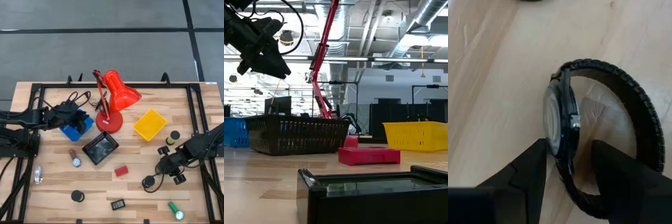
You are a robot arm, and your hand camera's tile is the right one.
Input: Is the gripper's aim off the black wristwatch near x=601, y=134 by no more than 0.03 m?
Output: Yes
